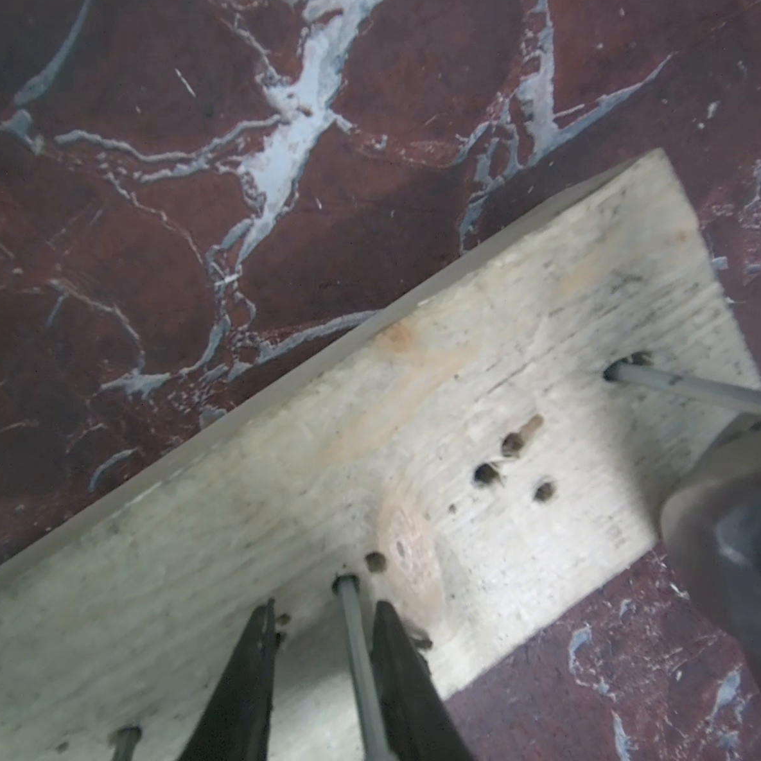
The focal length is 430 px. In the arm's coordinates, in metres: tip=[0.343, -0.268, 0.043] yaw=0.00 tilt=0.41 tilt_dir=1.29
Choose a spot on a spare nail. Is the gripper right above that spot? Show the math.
Spare nail: pixel (356, 651)
Where the gripper would land: (319, 609)
Gap right in the picture ~ 0.005 m
Gap up in the picture ~ 0.001 m
Picture right, in the arm's axes = (cos(yaw), sin(yaw)) = (cos(0.00), sin(0.00)) = (1.000, 0.000)
Picture up, in the arm's axes = (-sin(yaw), cos(yaw)) = (0.000, 1.000)
Move = gap right * picture right + gap up * picture up = 0.005 * (1.000, 0.000) + 0.001 * (0.000, 1.000) = (0.005, 0.001) m
New position = tip + move = (0.343, -0.268) + (0.005, 0.001) = (0.348, -0.267) m
Length of the move = sqrt(0.005**2 + 0.001**2) = 0.005 m
Lined up (within 0.02 m)? 0.005 < 0.02, so yes
